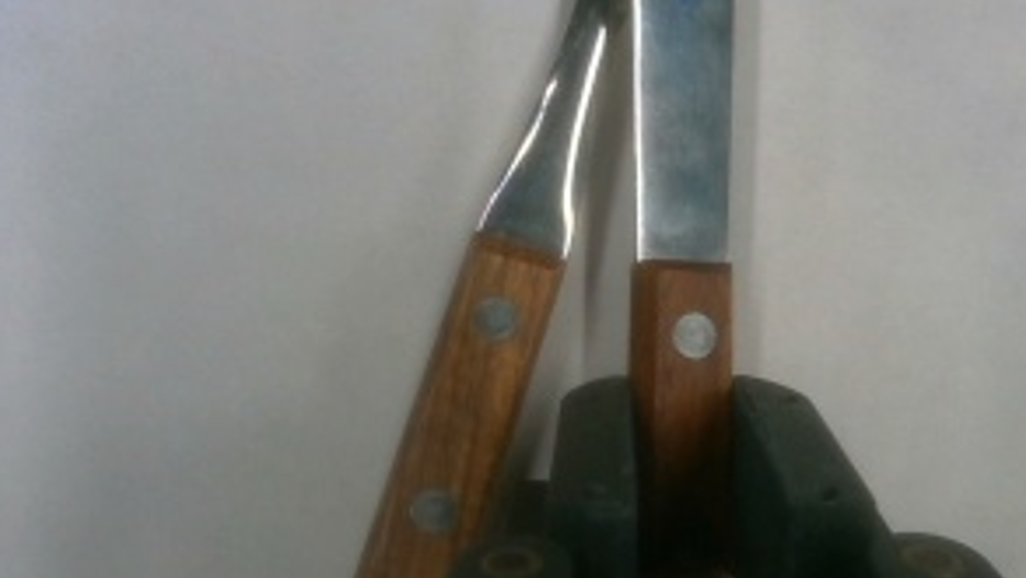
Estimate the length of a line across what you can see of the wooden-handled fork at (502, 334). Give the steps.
Actual size ≈ 1.3 cm
Edge pixels: (446, 315), (536, 346)
Size in pixels = √((536 − 446)² + (346 − 315)²) = 95 px
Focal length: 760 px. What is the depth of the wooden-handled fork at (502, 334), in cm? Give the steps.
Distance from the camera = focal length × actual size ÷ size in pixels = 760 × 1.3 ÷ 95 = 10.4 cm
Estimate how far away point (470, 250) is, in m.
0.10
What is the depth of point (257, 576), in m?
0.11
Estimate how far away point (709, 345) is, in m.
0.09
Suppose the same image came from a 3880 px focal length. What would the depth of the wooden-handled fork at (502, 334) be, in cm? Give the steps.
Distance from the camera = focal length × actual size ÷ size in pixels = 3880 × 1.3 ÷ 95 = 53.1 cm
